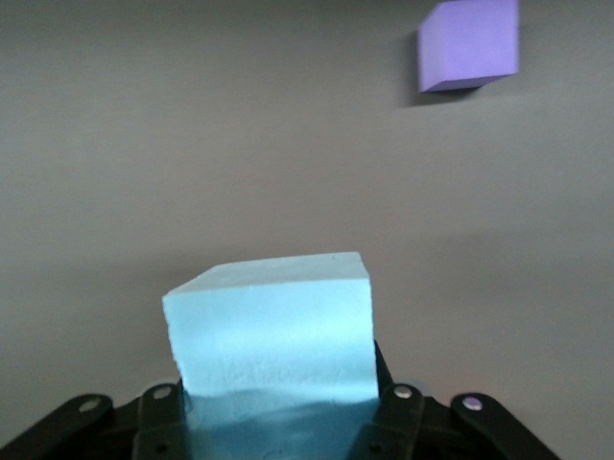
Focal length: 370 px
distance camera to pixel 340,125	365 millimetres.
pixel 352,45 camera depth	351 millimetres.
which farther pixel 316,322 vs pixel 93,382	Pixel 93,382.
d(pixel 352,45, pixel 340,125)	74 millimetres.
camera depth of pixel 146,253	391 millimetres.
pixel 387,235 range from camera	387 millimetres.
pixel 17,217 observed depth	383 millimetres.
